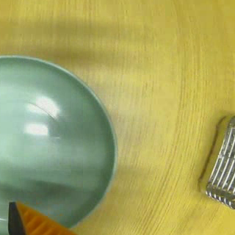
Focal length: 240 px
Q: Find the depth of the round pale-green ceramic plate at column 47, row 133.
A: 22.6 cm
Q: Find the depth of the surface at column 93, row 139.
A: 22.8 cm
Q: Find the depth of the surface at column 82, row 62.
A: 24.4 cm
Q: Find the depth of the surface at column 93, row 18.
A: 25.0 cm
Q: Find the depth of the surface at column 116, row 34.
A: 25.5 cm
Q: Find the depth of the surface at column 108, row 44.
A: 25.2 cm
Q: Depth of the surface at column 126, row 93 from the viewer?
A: 25.4 cm
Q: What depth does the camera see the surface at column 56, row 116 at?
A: 22.7 cm
